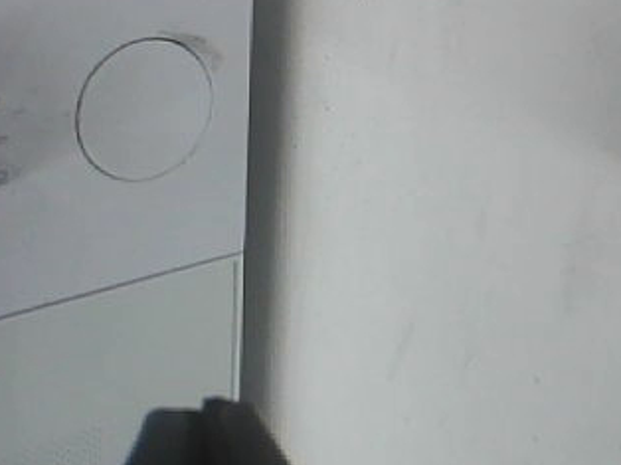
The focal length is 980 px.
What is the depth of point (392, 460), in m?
0.253
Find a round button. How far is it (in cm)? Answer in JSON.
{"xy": [145, 109], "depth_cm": 23.3}
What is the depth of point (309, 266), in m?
0.271
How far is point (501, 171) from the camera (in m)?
0.195
